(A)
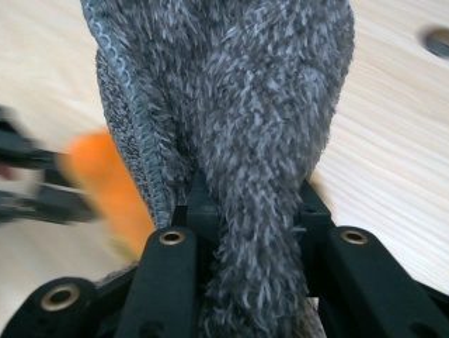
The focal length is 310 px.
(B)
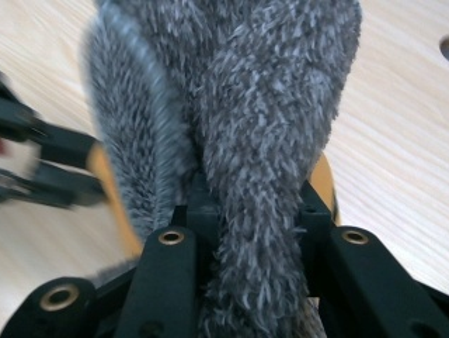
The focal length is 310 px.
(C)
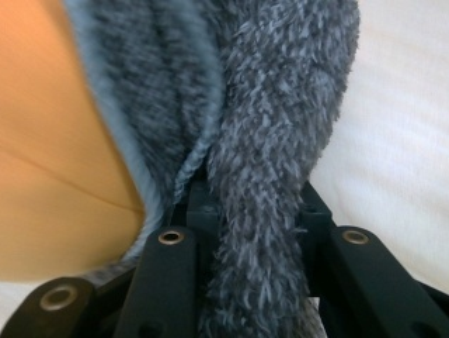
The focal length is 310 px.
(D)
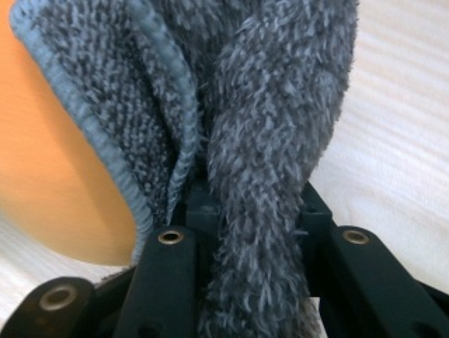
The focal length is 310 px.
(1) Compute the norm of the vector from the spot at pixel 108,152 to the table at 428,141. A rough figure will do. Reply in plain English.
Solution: The vector from the spot at pixel 108,152 to the table at 428,141 has a length of 7 in.
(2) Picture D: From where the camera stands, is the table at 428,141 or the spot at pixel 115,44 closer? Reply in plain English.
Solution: Between the spot at pixel 115,44 and the table at 428,141, the nearer to the camera turns out to be the spot at pixel 115,44.
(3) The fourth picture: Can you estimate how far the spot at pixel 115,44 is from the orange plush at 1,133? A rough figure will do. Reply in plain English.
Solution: distance from the orange plush at 1,133 to the spot at pixel 115,44 is roughly 2 in
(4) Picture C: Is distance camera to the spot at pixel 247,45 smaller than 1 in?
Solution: Nope.
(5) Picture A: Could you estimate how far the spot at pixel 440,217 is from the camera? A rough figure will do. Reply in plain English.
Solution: The spot at pixel 440,217 appears at a camera distance of 9 in.
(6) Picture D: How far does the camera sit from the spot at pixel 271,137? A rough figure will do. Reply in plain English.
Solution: The spot at pixel 271,137 has a depth from the camera of 3 in.
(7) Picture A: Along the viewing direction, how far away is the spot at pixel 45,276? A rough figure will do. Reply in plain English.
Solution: In camera coordinates, the spot at pixel 45,276 has a depth of 9 in.
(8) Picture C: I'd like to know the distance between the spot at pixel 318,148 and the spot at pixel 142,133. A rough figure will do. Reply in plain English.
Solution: As the crow flies, the spot at pixel 318,148 to the spot at pixel 142,133 is 2 in.
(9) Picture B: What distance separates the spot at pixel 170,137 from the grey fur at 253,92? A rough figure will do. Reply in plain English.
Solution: The 3D distance between the spot at pixel 170,137 and the grey fur at 253,92 comes to 1 in.
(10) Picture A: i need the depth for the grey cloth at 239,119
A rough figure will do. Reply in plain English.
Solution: The distance between the camera and the grey cloth at 239,119 comes out to 3 in.
